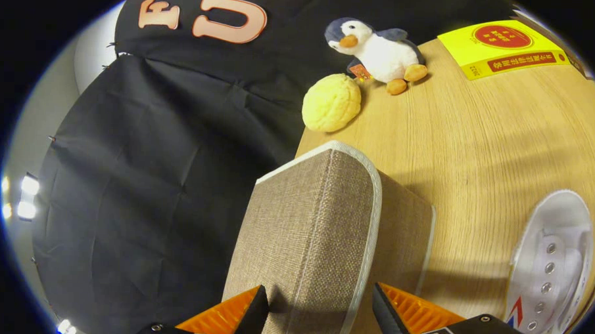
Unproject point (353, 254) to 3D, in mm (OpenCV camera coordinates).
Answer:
(37, 66, 127)

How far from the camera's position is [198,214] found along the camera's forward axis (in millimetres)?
855

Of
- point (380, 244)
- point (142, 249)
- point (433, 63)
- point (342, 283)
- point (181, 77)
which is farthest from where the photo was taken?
point (181, 77)

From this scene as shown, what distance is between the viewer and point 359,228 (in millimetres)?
136

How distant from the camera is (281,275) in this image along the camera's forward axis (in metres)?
0.132

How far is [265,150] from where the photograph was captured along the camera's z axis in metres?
1.038

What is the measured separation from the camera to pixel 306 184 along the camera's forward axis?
161mm

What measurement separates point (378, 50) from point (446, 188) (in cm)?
31.2

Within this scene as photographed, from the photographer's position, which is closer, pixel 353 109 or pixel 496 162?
pixel 496 162

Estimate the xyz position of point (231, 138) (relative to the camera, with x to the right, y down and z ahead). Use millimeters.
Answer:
(-316, -164, 1006)

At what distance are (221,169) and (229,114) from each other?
11.97 inches

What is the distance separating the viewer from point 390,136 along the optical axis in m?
0.354

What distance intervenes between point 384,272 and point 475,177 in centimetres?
17.1

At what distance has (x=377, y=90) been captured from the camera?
450mm

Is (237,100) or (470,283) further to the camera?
(237,100)

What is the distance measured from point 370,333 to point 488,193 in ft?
0.690

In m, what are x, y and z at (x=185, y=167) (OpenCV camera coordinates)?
(-0.504, -0.015, 0.887)

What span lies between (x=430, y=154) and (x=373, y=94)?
256 mm

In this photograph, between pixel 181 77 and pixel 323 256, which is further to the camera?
pixel 181 77

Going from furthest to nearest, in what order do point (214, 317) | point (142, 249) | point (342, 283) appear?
point (142, 249) → point (342, 283) → point (214, 317)

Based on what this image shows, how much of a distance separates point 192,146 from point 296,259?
951mm

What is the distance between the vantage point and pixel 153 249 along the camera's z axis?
718mm

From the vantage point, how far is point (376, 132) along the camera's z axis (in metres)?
0.390
